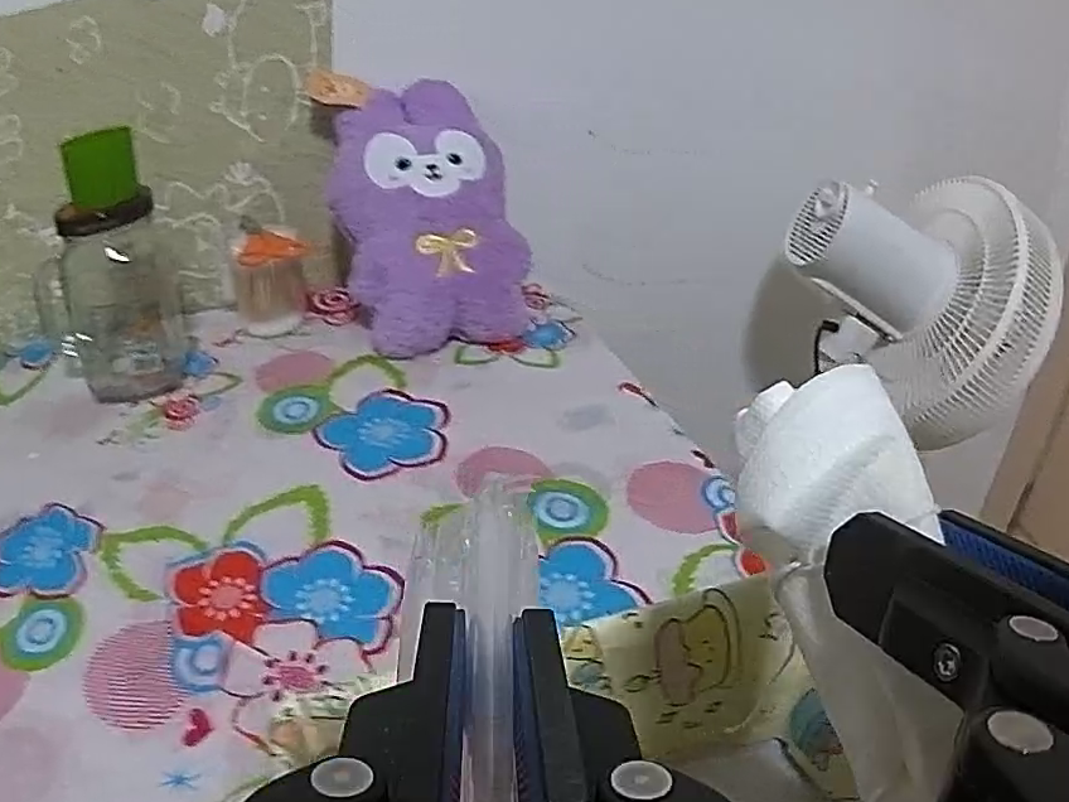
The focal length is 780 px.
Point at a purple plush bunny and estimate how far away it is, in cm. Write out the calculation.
Location: (429, 232)
Endpoints: (346, 237), (506, 203)
Size in pixels = √((506 - 346)² + (237 - 203)²) = 164 px
True size ≈ 12.2 cm
Depth = focal length × true size / size in pixels = 780 × 12.2 / 164 = 58.0 cm
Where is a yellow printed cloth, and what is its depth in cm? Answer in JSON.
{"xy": [705, 666], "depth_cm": 23.5}
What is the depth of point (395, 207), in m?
0.538
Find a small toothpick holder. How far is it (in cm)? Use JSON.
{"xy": [269, 284], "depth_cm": 56.7}
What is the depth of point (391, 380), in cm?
52.9
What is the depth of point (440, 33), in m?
0.583
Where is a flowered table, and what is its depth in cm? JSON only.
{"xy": [169, 502], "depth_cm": 42.2}
